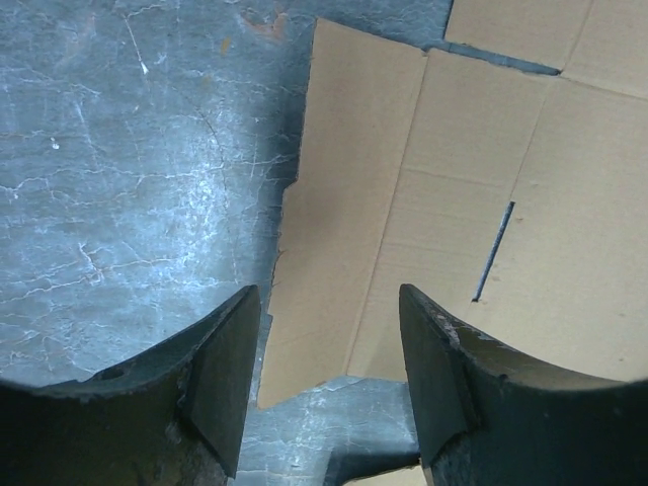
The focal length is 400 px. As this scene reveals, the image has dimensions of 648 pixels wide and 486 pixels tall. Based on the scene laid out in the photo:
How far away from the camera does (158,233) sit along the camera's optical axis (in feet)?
0.630

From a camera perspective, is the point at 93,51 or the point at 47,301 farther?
the point at 47,301

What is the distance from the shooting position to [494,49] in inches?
6.80

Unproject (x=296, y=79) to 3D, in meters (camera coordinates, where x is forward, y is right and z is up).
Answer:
(0.171, -0.015, 0.071)

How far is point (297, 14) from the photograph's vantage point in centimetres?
16.2

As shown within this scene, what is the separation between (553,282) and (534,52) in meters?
0.123

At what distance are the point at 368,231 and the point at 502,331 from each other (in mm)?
105

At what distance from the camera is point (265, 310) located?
0.695 ft

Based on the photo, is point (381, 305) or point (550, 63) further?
point (381, 305)

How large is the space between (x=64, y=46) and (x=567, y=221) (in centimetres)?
24.9

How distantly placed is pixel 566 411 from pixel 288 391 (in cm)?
17.7

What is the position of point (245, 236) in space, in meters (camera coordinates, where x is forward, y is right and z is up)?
(0.196, -0.042, 0.003)

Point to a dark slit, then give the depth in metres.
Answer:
[493, 254], 0.212 metres

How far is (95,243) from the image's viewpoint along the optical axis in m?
0.191

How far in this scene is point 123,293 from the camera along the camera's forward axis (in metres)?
0.202

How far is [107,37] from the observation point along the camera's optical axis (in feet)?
0.522

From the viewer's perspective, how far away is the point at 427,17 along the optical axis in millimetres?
166
